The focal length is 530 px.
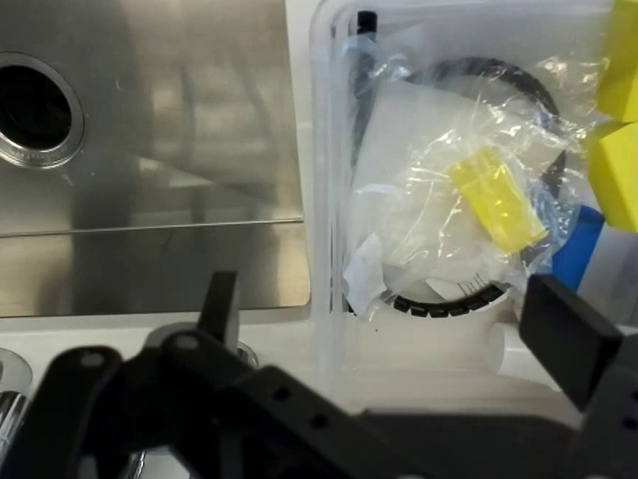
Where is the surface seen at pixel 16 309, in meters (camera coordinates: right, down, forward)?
(-0.293, 0.068, 0.493)

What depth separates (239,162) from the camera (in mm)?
537

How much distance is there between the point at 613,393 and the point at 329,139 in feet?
0.518

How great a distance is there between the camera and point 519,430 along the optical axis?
94mm

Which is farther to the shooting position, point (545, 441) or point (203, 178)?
point (203, 178)

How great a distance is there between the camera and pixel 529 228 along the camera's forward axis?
33.4 centimetres

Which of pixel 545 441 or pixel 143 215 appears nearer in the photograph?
pixel 545 441

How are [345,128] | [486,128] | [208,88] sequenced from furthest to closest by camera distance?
[208,88]
[486,128]
[345,128]

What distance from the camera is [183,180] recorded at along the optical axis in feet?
1.804

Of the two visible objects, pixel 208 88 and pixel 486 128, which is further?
pixel 208 88

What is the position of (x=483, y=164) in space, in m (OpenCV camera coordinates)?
(0.095, -0.044, 0.317)

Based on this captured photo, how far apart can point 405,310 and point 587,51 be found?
0.653 ft

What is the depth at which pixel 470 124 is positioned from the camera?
0.313 m

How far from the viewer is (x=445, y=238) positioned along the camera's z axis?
13.35 inches

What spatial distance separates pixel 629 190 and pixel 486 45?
0.115 metres

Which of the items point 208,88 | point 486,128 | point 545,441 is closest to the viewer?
point 545,441

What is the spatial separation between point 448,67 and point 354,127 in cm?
6.2

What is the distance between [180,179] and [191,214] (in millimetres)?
43

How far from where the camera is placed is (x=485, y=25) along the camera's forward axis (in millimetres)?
303

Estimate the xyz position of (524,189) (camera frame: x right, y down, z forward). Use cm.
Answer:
(12.2, -3.0, 32.7)

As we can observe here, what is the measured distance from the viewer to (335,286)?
1.045 ft

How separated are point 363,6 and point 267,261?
0.279 m

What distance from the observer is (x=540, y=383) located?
415mm
